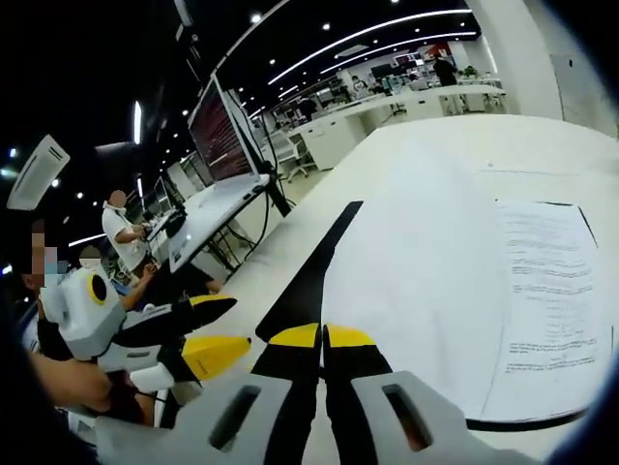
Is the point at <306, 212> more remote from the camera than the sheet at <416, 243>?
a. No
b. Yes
b.
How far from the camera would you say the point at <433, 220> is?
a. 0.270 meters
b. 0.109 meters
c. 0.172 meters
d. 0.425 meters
a.
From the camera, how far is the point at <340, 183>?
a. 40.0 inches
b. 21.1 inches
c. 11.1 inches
b.
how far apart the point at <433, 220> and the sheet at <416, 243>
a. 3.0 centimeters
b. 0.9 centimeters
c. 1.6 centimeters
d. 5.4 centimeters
d.
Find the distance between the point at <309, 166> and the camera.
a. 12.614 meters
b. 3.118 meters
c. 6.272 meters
b.
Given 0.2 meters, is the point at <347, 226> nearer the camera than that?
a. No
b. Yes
a.
